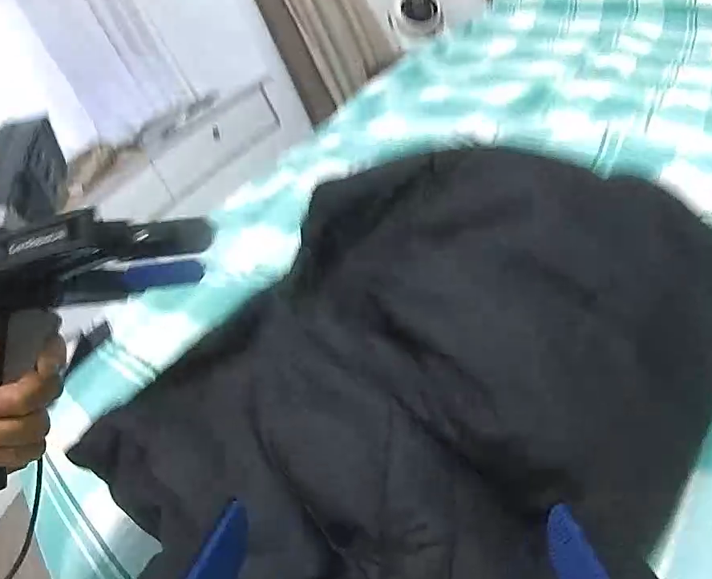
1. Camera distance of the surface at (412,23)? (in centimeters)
Around 192.5cm.
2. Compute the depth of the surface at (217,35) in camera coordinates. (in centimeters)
211.1cm, roughly.
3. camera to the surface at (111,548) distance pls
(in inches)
Approximately 13.9in.
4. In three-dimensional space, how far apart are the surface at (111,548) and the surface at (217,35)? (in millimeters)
~2334mm
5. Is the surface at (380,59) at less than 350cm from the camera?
Yes
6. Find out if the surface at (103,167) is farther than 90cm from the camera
Yes
